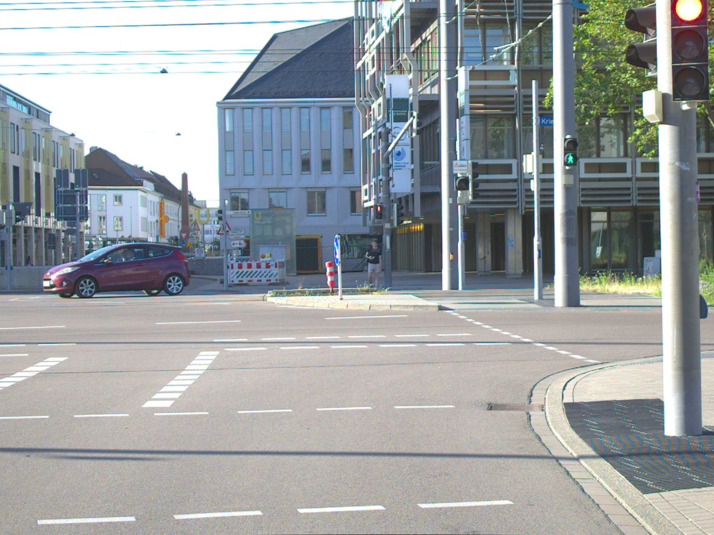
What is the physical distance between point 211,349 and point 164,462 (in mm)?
10209

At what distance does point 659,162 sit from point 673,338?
4576 cm

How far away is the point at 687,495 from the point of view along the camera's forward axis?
29.4 feet

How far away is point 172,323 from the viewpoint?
26.2 metres

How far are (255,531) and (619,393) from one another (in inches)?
288

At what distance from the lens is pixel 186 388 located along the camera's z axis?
15345mm

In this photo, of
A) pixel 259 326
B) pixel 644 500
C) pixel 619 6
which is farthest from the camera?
pixel 619 6

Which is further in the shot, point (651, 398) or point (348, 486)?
point (651, 398)

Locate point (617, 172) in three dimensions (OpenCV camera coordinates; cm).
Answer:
(1126, -407, 6596)

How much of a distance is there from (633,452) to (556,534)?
315cm

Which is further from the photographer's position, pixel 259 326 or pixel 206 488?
pixel 259 326

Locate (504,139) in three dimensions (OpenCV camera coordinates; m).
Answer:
(6.98, -6.04, 72.28)

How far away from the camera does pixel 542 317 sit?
26411mm

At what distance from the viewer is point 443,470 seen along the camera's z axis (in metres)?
10.0

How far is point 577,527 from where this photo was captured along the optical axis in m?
8.19

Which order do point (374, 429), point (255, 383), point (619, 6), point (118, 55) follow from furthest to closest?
point (619, 6), point (118, 55), point (255, 383), point (374, 429)

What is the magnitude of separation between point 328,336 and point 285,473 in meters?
12.9

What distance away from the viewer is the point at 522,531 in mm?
8056

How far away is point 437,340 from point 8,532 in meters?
14.4

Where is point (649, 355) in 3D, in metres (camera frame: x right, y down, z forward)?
(3.74, 1.12, 19.53)

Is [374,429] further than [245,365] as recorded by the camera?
No

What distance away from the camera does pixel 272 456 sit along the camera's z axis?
34.7 ft

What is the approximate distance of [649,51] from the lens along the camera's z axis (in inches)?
2364
